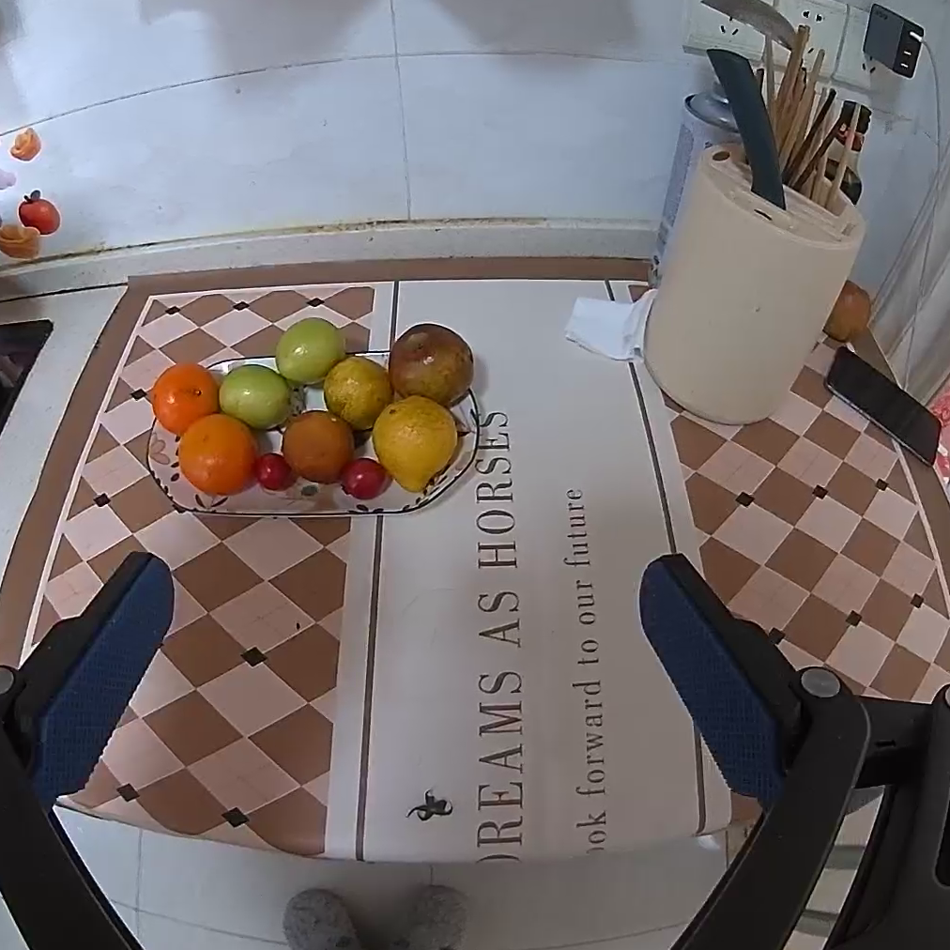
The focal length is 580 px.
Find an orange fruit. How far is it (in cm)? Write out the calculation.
Pixel: (218, 449)
Edges: (209, 494), (224, 415)
Size in the image = √((224 − 209)² + (494 − 415)²) = 80 px
Actual size ≈ 6.2 cm
Depth = focal length × actual size ÷ size in the image = 580 × 6.2 ÷ 80 = 45.0 cm
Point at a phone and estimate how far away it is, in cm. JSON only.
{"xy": [854, 380], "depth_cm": 46.6}
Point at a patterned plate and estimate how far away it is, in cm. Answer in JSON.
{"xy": [306, 499], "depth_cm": 43.6}
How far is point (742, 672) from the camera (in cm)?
7.1
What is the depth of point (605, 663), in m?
0.349
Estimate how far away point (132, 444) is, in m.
0.493
